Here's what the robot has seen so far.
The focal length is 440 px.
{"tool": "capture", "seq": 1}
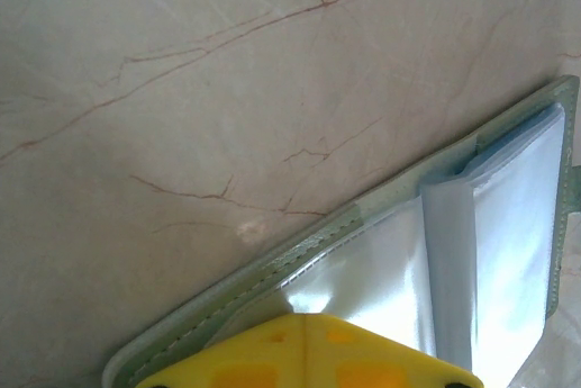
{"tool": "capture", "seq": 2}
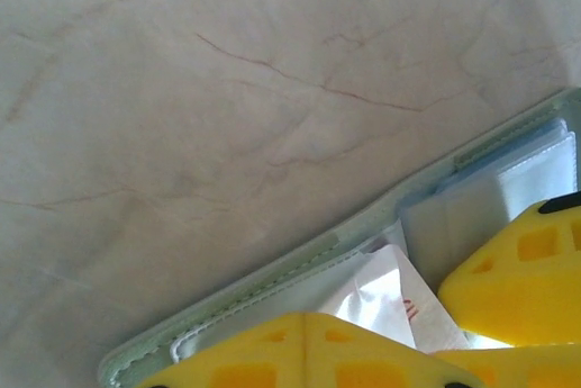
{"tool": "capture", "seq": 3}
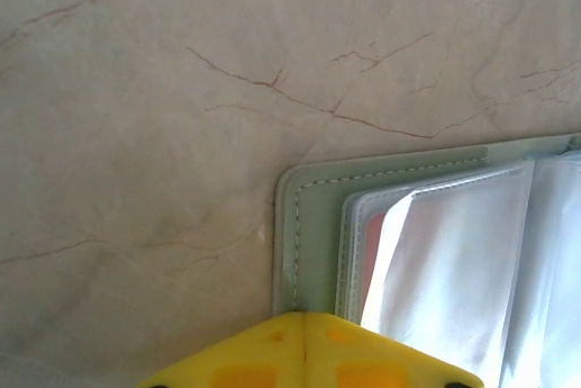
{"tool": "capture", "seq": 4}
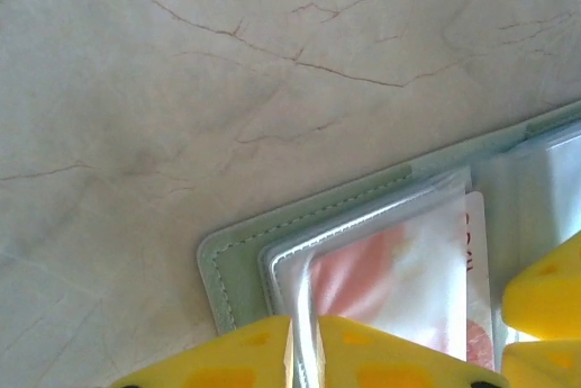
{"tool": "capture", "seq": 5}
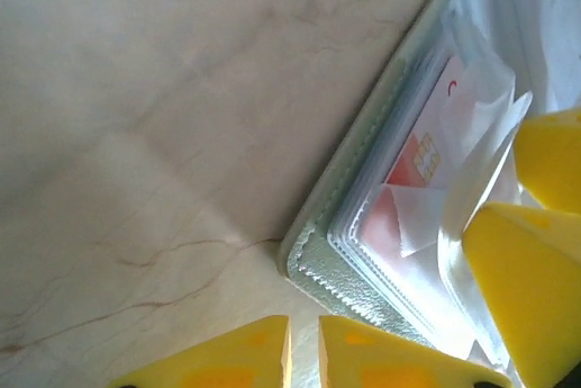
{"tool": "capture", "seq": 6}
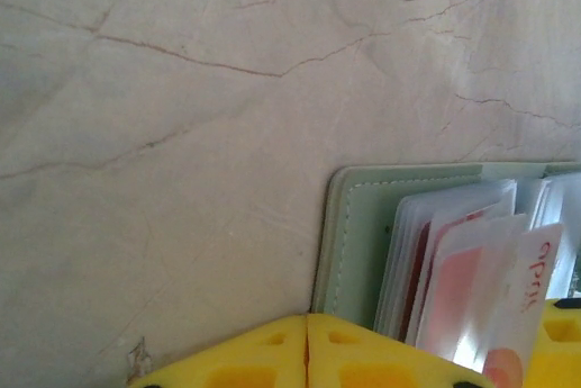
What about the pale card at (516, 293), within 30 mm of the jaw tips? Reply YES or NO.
NO
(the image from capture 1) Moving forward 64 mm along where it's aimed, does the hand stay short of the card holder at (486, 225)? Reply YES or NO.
NO
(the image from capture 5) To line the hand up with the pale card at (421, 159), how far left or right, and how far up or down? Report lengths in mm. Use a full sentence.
Getting the TCP in line with the pale card at (421, 159) takes 29 mm right and 26 mm up.
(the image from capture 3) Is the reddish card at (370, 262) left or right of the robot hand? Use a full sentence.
To grasp the reddish card at (370, 262), the jaws have to slide right.
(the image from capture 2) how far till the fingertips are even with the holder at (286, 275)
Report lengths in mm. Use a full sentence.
Moving straight along its axis, the tool tip reaches the level of the holder at (286, 275) after 16 mm.
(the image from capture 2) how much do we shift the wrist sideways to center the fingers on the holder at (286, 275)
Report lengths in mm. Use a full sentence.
For the fingers to line up with the holder at (286, 275), the hand should shift 4 mm left.
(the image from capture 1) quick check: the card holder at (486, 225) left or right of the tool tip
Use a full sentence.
Measured against the claw, the card holder at (486, 225) lies right.
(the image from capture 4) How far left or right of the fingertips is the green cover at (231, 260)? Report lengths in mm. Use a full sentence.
Compared with the fingertips, the green cover at (231, 260) sits off to the side by 17 mm left.
